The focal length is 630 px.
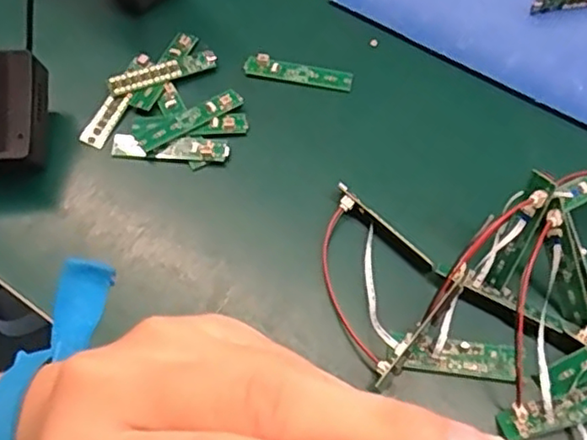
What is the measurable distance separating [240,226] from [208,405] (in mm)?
307

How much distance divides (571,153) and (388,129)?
13.5 cm

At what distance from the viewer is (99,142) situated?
1.522ft

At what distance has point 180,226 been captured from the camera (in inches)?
17.05

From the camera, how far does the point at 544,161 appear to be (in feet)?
1.500

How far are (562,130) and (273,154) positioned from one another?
217 millimetres

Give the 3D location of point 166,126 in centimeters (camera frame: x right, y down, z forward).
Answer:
(-9.4, -6.9, 46.2)

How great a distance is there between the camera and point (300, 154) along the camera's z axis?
0.459 m

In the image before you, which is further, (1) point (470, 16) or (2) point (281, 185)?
(1) point (470, 16)

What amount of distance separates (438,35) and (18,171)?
0.344m

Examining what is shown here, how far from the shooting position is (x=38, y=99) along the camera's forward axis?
0.430 m

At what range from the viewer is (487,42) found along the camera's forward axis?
0.510 metres

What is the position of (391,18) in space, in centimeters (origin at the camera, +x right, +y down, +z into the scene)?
(8.1, -16.7, 51.9)

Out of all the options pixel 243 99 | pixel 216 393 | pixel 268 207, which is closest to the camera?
pixel 216 393

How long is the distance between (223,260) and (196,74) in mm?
161

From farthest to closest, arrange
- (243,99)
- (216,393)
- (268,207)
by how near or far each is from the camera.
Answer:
1. (243,99)
2. (268,207)
3. (216,393)

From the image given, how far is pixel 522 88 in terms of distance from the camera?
489mm

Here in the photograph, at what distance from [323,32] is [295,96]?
7.5 centimetres

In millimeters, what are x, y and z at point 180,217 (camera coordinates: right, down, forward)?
(-79, -2, 437)

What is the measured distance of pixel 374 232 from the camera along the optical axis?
16.69 inches

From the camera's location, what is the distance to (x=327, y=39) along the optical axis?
519 mm

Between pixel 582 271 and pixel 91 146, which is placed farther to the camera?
pixel 91 146
